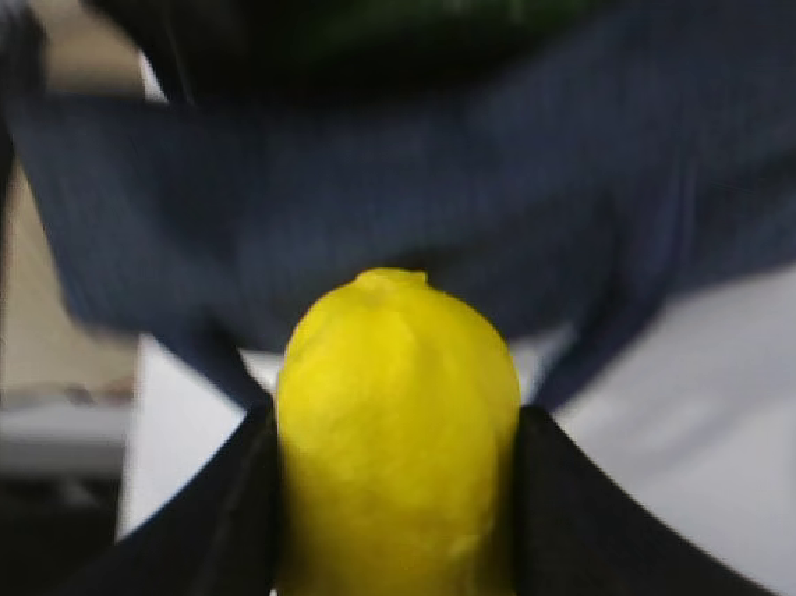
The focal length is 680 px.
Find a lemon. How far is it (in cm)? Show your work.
Position in the image: (400, 386)
Opposite edges: (283, 468), (510, 468)
Apparent span = 510 - 283 = 227 px
Real span ≈ 3.5 cm
Distance = focal length * real span / apparent span = 680 * 3.5 / 227 = 10.5 cm
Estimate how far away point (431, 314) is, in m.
0.11
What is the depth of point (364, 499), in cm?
9.8
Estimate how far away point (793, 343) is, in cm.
27.8
